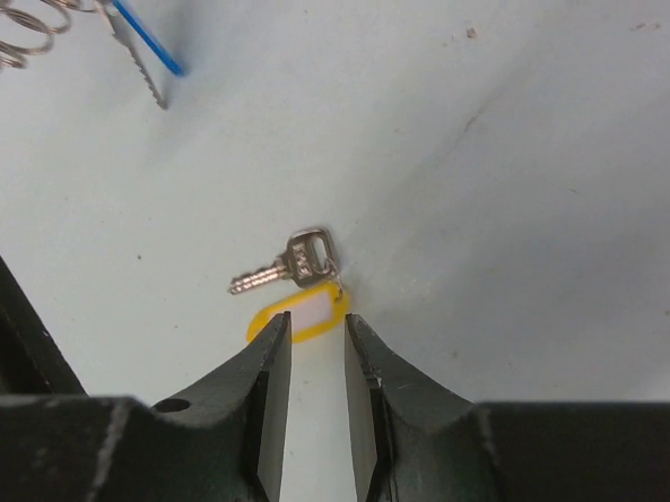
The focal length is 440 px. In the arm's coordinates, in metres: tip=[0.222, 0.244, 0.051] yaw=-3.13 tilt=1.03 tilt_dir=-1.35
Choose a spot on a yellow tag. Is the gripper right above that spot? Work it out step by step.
Yellow tag: pixel (316, 308)
Spot straight below the gripper: (348, 323)
Offset right in the picture ≈ -0.014 m
Offset up in the picture ≈ 0.007 m
Picture right, in the arm's axes = (cos(yaw), sin(yaw)) = (cos(-3.13), sin(-3.13)) = (-1.000, -0.012)
Picture up, in the arm's axes = (-sin(yaw), cos(yaw)) = (0.012, -1.000)
Move = offset right · picture right + offset up · picture up = -0.014 · (-1.000, -0.012) + 0.007 · (0.012, -1.000) = (0.014, -0.007) m
Goal = tip + move = (0.222, 0.244) + (0.014, -0.007) = (0.236, 0.237) m
Distance to move = √(0.014² + (-0.007)²) = 0.016 m
Lined up (within 0.02 m)? 0.016 < 0.02, so yes
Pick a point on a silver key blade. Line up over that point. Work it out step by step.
Silver key blade: pixel (118, 25)
Spot straight below the gripper: (348, 323)
Offset right in the picture ≈ -0.123 m
Offset up in the picture ≈ 0.160 m
Picture right, in the arm's axes = (cos(yaw), sin(yaw)) = (cos(-3.13), sin(-3.13)) = (-1.000, -0.012)
Picture up, in the arm's axes = (-sin(yaw), cos(yaw)) = (0.012, -1.000)
Move = offset right · picture right + offset up · picture up = -0.123 · (-1.000, -0.012) + 0.160 · (0.012, -1.000) = (0.125, -0.159) m
Goal = tip + move = (0.222, 0.244) + (0.125, -0.159) = (0.347, 0.085) m
Distance to move = √(0.125² + (-0.159)²) = 0.202 m
Lined up already (within 0.02 m)? 0.202 ≥ 0.02, so no
